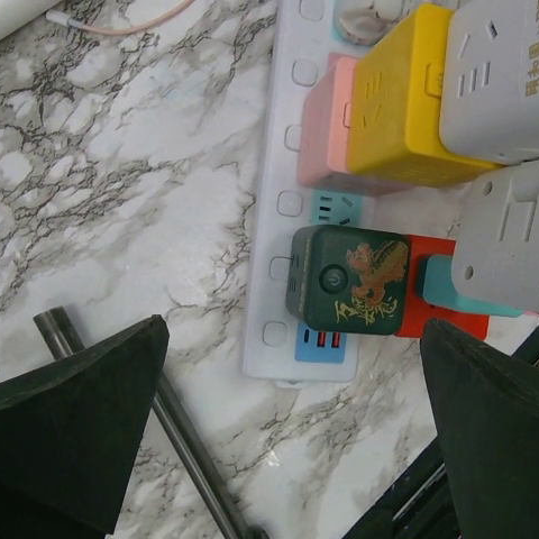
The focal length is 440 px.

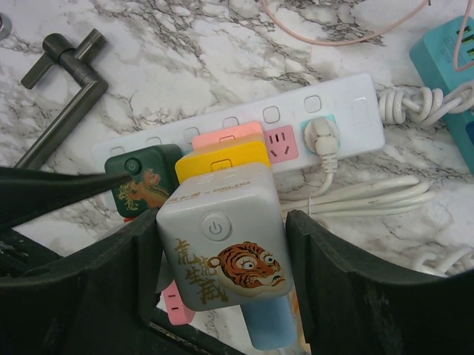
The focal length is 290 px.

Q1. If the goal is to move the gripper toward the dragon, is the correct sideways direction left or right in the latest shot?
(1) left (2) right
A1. (1) left

